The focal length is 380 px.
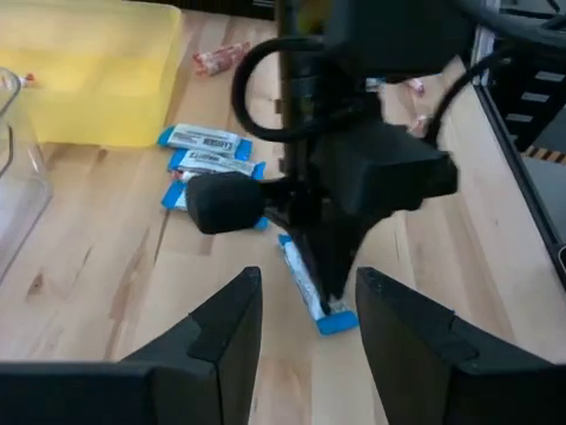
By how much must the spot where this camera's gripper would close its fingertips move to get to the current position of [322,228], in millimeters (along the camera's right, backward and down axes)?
(17, -137, -10)

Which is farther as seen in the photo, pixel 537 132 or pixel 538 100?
pixel 537 132

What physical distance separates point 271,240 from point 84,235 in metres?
0.160

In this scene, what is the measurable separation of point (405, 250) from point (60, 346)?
0.944ft

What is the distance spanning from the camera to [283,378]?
268 millimetres

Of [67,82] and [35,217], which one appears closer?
[35,217]

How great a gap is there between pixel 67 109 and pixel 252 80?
8.84 inches

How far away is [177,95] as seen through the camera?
1.487ft

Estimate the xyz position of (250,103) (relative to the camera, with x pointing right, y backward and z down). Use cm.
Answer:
(-3.9, -46.0, -13.1)

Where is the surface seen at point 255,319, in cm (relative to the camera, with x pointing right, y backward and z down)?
(-0.7, -8.9, 2.5)

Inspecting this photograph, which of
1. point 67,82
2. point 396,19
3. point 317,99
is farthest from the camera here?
point 67,82

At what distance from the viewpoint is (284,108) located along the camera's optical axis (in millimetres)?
234

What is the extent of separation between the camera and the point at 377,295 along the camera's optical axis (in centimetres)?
8.7

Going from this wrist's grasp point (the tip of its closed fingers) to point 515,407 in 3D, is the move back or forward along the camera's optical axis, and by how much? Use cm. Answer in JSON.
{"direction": "back", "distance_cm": 6.4}

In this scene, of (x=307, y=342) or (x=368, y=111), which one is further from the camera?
(x=307, y=342)

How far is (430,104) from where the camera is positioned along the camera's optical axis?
19.75 inches

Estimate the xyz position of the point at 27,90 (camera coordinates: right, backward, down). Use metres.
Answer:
(-0.227, -0.333, -0.109)

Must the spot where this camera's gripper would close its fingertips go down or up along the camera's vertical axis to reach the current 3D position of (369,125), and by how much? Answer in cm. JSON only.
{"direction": "up", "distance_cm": 6.7}

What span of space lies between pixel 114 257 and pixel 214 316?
26.8cm

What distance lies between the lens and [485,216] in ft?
1.275

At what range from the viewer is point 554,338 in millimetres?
313

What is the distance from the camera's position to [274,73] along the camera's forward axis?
0.503 m

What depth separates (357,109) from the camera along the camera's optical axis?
0.713 feet

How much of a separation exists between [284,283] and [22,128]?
23.2 cm

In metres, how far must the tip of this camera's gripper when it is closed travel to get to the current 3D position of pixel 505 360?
0.057

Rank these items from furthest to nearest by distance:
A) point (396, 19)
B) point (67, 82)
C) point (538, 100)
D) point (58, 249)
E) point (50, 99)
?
1. point (538, 100)
2. point (67, 82)
3. point (50, 99)
4. point (58, 249)
5. point (396, 19)

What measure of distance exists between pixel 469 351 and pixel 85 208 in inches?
13.61
